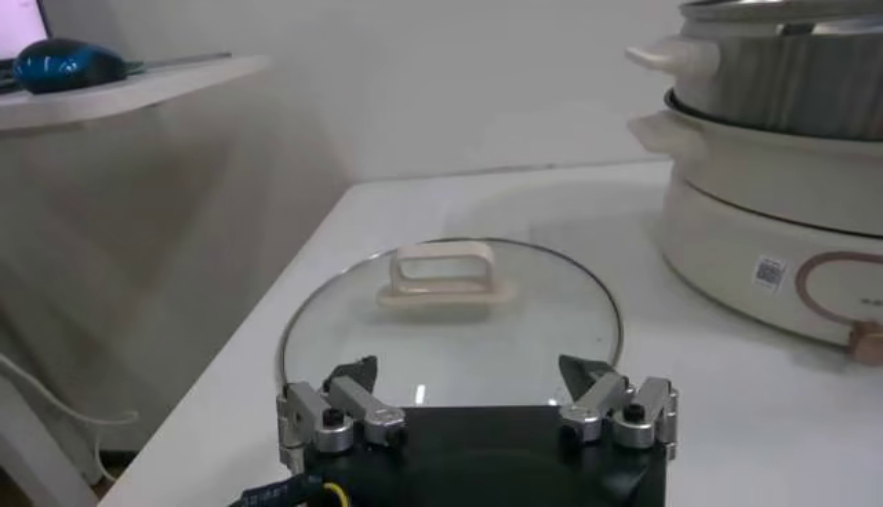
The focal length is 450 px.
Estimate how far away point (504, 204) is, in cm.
60.5
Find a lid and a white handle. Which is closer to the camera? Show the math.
Lid: at (467, 312), depth ≈ 40.0 cm
White handle: at (685, 57), depth ≈ 31.4 cm
Compare the depths: 31.4 < 40.0
Closer: white handle
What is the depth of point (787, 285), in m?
0.311
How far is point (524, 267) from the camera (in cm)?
45.0
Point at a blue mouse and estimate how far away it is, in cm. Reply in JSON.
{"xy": [60, 64], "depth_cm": 36.4}
